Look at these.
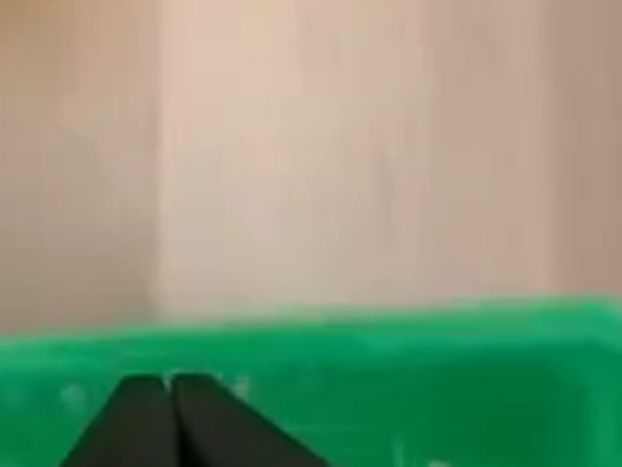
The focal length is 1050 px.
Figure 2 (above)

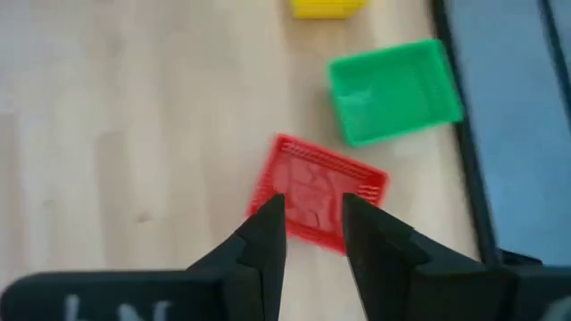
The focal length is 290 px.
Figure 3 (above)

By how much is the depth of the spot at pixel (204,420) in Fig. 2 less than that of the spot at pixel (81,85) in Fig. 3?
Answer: 30.4 cm.
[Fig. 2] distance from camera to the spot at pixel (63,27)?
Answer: 17.6 cm.
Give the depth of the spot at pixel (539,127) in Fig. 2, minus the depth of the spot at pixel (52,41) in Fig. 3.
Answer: -21.7 cm.
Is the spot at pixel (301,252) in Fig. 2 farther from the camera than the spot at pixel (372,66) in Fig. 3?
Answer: No.
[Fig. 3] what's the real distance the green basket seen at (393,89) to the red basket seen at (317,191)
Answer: 18.7 cm.
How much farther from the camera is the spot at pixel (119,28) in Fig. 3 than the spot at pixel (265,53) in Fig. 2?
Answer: 23.2 cm.
